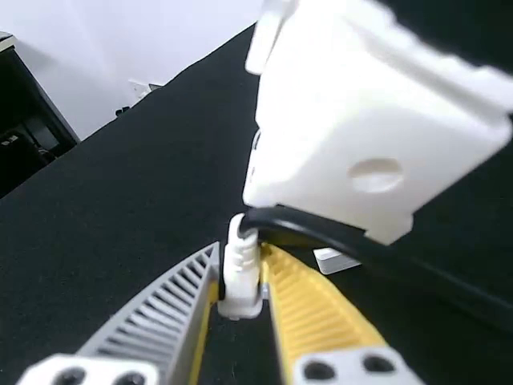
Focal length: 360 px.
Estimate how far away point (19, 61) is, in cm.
125.0
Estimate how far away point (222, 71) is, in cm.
48.6
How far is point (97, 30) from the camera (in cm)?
123.7
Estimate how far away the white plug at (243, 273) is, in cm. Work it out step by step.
Actual size ≈ 3.0 cm
Opposite edges: (238, 318), (248, 231)
Size in the image = √((248 - 238)² + (318 - 231)²) = 88 px
Depth = focal length · actual size / size in the image = 360 · 3.0 / 88 = 12.3 cm
